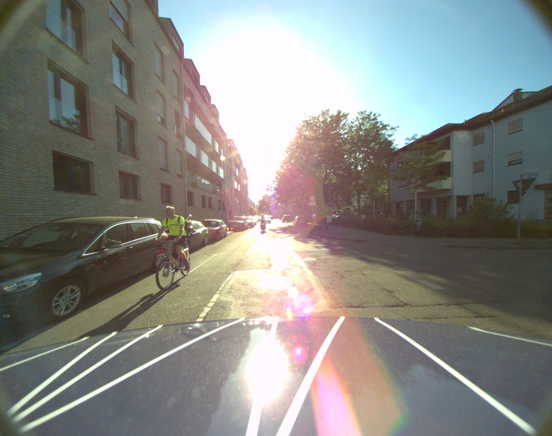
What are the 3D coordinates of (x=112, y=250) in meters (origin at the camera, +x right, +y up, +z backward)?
(-3.43, -0.62, -4.03)

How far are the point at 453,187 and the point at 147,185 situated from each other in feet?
87.8

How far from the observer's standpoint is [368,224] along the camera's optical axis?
625 inches

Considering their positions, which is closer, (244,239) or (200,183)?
(244,239)

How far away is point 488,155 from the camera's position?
60.3 feet

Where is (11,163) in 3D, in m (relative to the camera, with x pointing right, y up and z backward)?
(-7.12, 1.52, -5.19)

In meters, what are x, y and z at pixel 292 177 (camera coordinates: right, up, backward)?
(2.25, 6.46, -29.02)

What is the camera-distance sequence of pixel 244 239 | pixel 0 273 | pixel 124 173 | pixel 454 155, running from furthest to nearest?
pixel 454 155 > pixel 244 239 > pixel 124 173 > pixel 0 273

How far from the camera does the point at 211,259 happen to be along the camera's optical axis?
789cm

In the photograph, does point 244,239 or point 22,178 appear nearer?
point 22,178

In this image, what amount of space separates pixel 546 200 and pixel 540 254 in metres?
15.6

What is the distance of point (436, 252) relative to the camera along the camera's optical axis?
732 centimetres

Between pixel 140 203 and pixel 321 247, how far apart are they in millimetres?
9553

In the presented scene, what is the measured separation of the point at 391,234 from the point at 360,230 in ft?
9.46

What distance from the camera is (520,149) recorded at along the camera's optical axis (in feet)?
53.1

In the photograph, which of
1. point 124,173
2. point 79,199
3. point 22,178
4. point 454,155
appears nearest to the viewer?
point 22,178

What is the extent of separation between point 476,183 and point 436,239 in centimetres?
1599

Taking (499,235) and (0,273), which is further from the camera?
(499,235)

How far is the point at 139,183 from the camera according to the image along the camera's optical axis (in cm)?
1016

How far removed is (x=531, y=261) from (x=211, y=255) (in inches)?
427

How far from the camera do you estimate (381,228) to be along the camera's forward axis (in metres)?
13.7

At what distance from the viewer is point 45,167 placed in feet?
19.6

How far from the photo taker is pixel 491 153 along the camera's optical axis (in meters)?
18.2
